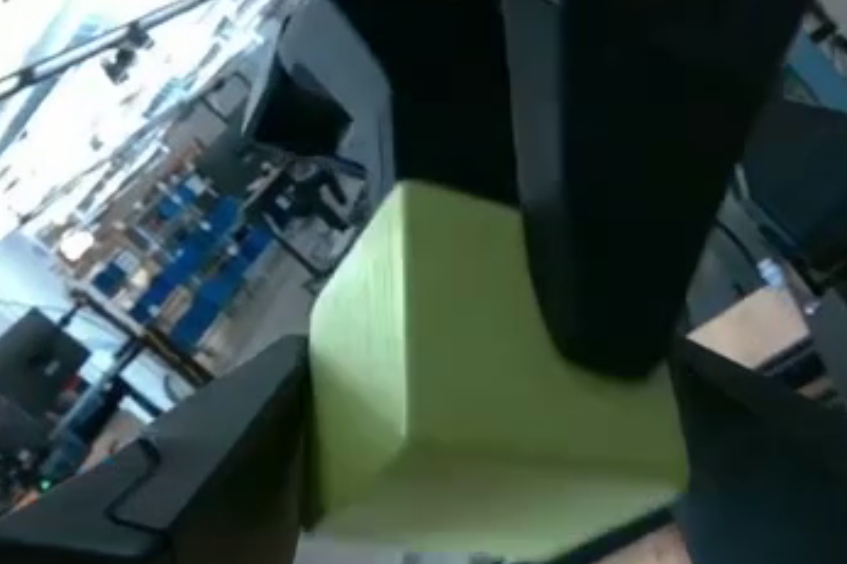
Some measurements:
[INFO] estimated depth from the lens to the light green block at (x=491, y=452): 76 mm
